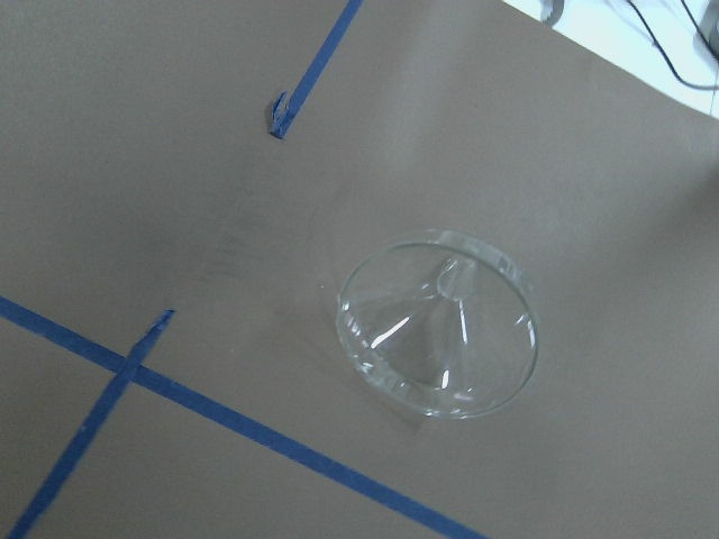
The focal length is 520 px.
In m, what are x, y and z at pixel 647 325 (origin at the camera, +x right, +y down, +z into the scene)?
(0.200, 0.037, 0.361)

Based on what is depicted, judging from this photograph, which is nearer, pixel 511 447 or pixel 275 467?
pixel 275 467

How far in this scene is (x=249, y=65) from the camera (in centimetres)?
36.9

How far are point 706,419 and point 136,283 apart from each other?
1.239 feet

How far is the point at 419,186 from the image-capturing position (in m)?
0.363

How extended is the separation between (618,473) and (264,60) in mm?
363

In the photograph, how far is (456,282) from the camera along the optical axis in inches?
13.62

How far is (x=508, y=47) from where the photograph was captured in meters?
0.414

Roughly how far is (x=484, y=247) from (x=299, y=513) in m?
0.204

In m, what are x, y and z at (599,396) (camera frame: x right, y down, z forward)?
(0.156, 0.082, 0.339)

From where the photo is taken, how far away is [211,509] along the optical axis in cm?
28.1

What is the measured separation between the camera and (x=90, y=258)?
0.309m

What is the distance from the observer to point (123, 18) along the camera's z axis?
363 millimetres

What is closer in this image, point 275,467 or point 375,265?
point 275,467

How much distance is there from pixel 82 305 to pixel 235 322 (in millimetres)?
87

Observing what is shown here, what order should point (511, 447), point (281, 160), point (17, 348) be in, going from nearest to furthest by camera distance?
point (17, 348) → point (511, 447) → point (281, 160)

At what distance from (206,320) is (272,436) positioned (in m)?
0.078

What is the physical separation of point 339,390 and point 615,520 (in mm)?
186

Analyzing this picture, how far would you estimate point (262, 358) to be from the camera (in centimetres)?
30.9

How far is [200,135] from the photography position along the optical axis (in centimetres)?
34.6

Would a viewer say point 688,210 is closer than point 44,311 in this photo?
No

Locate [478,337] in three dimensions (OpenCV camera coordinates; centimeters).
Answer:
(7.6, 4.3, 33.7)

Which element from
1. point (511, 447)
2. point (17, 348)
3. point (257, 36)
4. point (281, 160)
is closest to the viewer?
point (17, 348)
